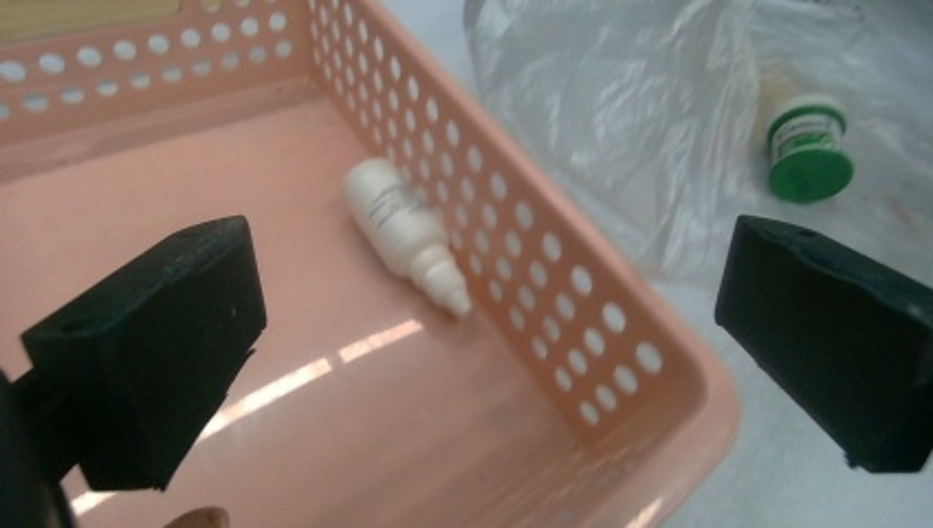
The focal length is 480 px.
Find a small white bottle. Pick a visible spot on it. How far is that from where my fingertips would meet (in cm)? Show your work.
Where the fingertips would meet: at (487, 243), depth ≈ 10.8 cm
Small white bottle: at (399, 225), depth ≈ 20.0 cm
Forward = object depth - fingertip depth = 20.0 - 10.8 = 9.2 cm
Right of the fingertips ≈ -3.3 cm
Down from the fingertips ≈ -1.2 cm
Straight-line distance = √(forward² + right² + down²) = √(9.2² + (-3.3)² + (-1.2)²) = 9.8 cm
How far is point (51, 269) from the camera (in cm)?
20.0
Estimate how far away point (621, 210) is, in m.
0.261
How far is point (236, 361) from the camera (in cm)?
7.6
